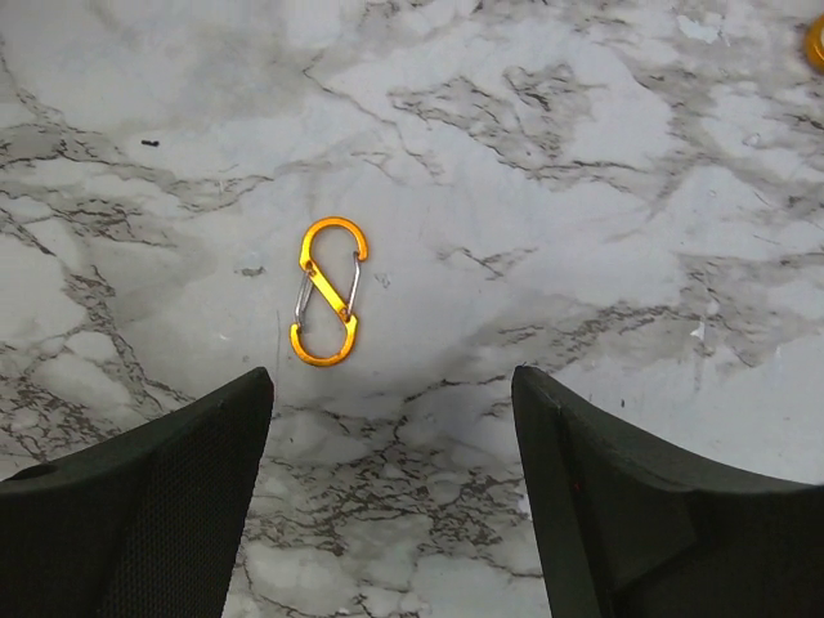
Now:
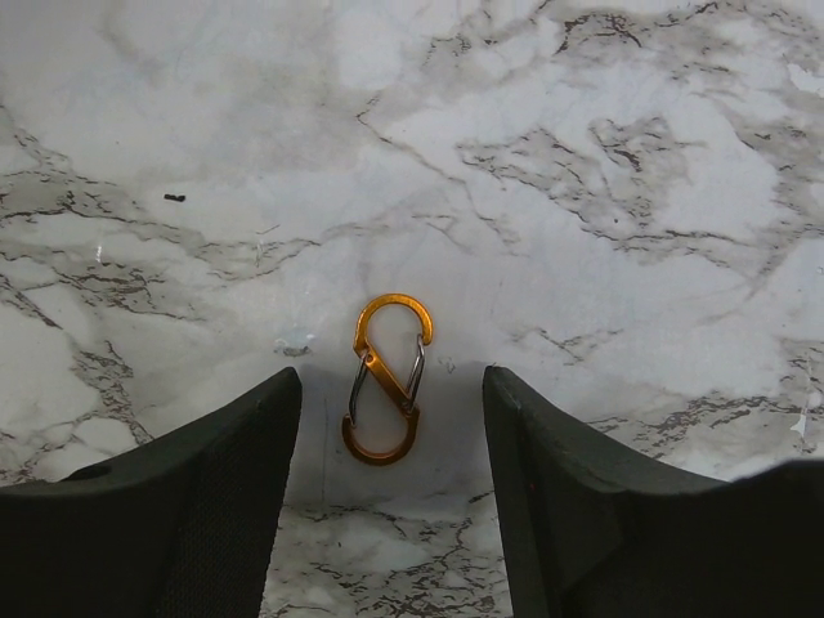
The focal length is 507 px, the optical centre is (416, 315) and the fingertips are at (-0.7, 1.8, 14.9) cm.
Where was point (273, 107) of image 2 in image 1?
[233, 65]
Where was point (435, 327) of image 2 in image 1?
[371, 247]
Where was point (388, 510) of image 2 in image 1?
[332, 409]
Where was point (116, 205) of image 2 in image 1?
[101, 150]
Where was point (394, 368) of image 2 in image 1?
[335, 282]
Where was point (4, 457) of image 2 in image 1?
[7, 366]
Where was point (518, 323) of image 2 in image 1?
[444, 244]
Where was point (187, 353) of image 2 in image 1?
[161, 274]
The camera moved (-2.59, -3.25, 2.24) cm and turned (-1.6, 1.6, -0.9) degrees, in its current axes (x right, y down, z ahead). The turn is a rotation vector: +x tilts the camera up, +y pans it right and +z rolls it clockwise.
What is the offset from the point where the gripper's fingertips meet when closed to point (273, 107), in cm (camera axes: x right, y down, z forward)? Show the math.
Same point in image 1: (233, 65)
Lens distortion: small
Corrected for the turn = (233, 65) rotated by (1.6, -1.6, 0.9) degrees = (218, 41)
Parallax in y = 41 - 107 = -66 px
Pixels from centre = 41 - 315 = -274 px
Depth = (focal length * move down - pixels from centre * move ahead) / parallax = (507 * (-3.25) - (-274) * 2.24) / (-66) = (-1647.75 - (-613.76)) / (-66) = -1033.99 / (-66) = 15.7 cm
Right of the camera = (x - centre x) * depth / focal length = (273 - 416) * 15.7 / 507 = -4.4 cm
Down from the camera = (y - centre y) * depth / focal length = (107 - 315) * 15.7 / 507 = -6.4 cm
From the fingertips = (right, down, depth) - fingertips = (-4.4, -6.4, 15.7) - (-0.7, 1.8, 14.9) = (-3.7, -8.2, 0.8) cm
Between the fingers? no
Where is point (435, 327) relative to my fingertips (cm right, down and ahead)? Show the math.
Same point in image 1: (371, 247)
Lens distortion: small
Corrected for the turn = (371, 247) rotated by (1.6, -1.6, 0.9) degrees = (358, 231)
Parallax in y = 231 - 327 = -96 px
Pixels from centre = 231 - 315 = -84 px
Depth = (focal length * move down - pixels from centre * move ahead) / parallax = (507 * (-3.25) - (-84) * 2.24) / (-96) = (-1647.75 - (-188.16)) / (-96) = -1459.59 / (-96) = 15.2 cm
Right of the camera = (x - centre x) * depth / focal length = (435 - 416) * 15.2 / 507 = 0.6 cm
Down from the camera = (y - centre y) * depth / focal length = (327 - 315) * 15.2 / 507 = 0.4 cm
From the fingertips = (right, down, depth) - fingertips = (0.6, 0.4, 15.2) - (-0.7, 1.8, 14.9) = (1.3, -1.4, 0.3) cm
Between the fingers? maybe
